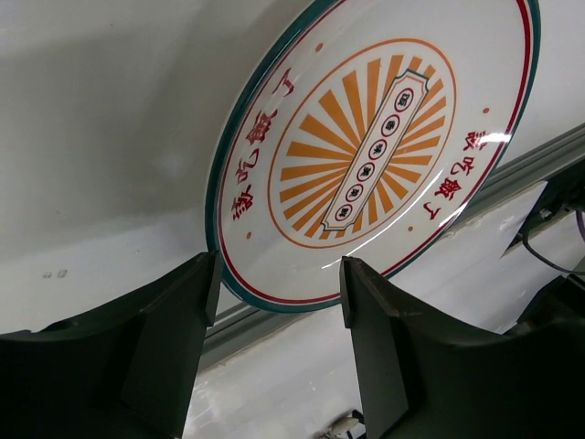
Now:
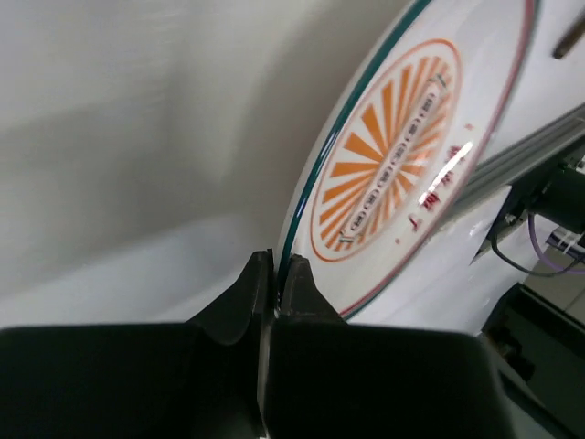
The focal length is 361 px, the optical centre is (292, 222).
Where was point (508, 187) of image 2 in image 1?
[544, 182]
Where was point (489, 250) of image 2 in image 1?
[521, 245]
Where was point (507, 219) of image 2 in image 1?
[542, 214]
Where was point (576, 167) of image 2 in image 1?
out of view
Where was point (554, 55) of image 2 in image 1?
out of view
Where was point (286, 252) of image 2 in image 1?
moved
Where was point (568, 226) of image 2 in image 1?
out of view
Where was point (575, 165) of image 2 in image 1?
out of view
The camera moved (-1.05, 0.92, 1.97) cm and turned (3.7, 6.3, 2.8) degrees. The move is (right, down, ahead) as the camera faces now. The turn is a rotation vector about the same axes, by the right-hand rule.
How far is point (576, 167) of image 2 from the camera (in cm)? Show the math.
In image 1: out of view, so can't triangulate
Estimated depth ≈ 46.6 cm
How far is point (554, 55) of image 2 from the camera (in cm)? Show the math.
In image 1: out of view, so can't triangulate
Estimated depth ≈ 27.4 cm
